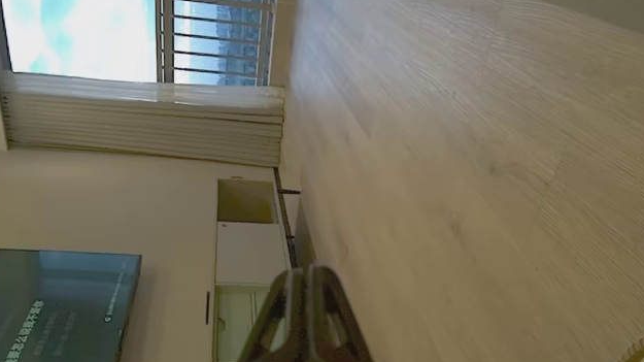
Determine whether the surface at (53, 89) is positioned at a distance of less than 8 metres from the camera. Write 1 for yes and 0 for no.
1
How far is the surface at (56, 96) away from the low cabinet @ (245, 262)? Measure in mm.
My estimate is 2406 millimetres.
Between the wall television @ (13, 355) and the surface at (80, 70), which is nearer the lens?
Going with the wall television @ (13, 355).
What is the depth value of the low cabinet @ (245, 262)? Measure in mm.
About 2139 millimetres.
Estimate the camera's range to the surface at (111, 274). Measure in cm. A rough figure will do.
249 centimetres.
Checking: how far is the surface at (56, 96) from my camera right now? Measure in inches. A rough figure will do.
I'd estimate 143 inches.
